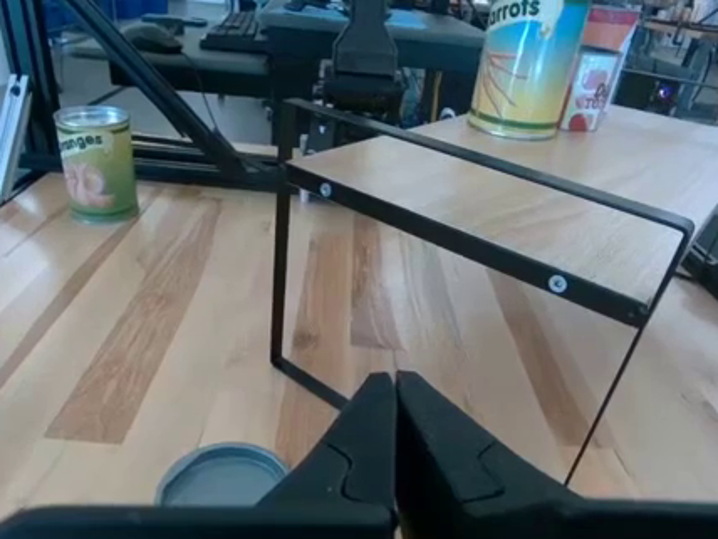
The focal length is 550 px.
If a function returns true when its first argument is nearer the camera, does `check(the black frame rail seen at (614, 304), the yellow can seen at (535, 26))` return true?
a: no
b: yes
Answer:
b
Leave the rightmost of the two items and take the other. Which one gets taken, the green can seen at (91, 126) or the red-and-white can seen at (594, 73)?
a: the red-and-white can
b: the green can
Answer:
b
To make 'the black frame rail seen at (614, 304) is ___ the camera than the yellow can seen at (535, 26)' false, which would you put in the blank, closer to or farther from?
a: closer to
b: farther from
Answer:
b
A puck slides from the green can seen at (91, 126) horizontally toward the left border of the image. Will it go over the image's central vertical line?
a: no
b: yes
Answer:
a
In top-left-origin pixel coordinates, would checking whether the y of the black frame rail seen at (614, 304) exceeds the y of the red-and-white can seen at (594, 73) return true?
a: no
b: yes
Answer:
b
